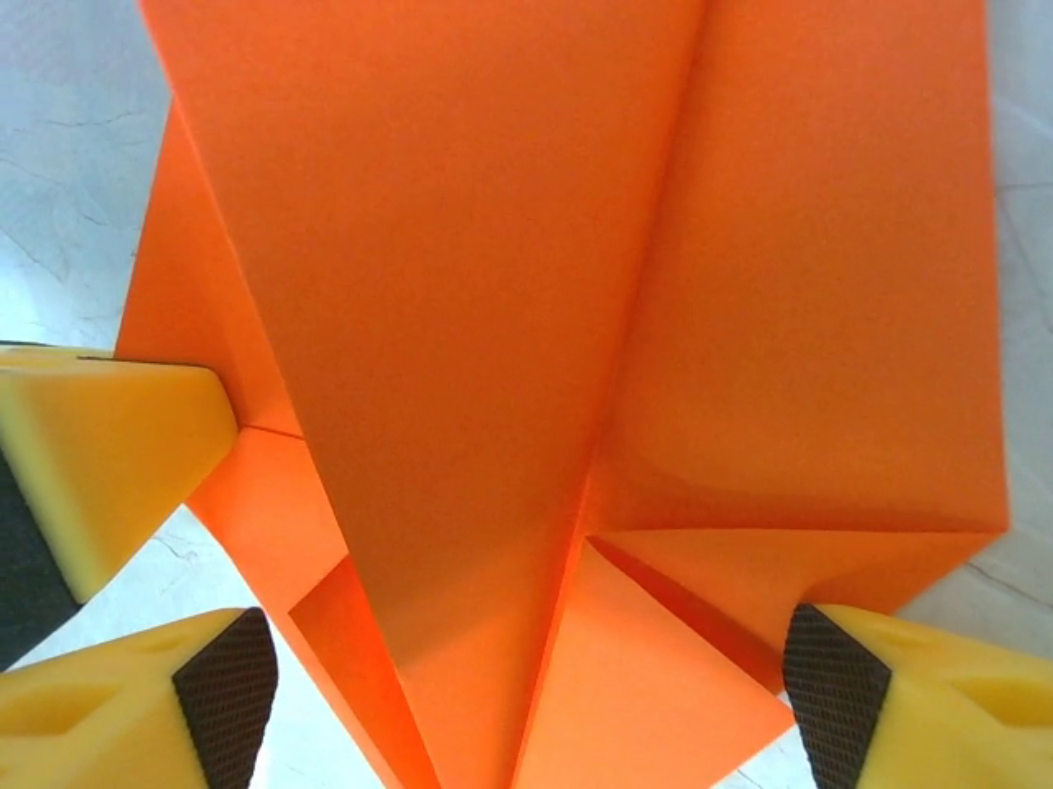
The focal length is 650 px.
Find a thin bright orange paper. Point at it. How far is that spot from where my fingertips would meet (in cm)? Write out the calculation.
Where the fingertips would meet: pixel (529, 640), depth ~ 9.3 cm
Thin bright orange paper: pixel (601, 291), depth ~ 9.1 cm
Forward = object depth - fingertip depth = 9.1 - 9.3 = -0.2 cm
Right of the fingertips ~ 1.0 cm
Down from the fingertips ~ -5.0 cm
Straight-line distance = sqrt(forward**2 + right**2 + down**2) = sqrt((-0.2)**2 + 1.0**2 + (-5.0)**2) = 5.1 cm
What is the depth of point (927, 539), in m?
0.084
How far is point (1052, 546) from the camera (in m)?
0.078
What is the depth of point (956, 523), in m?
0.082
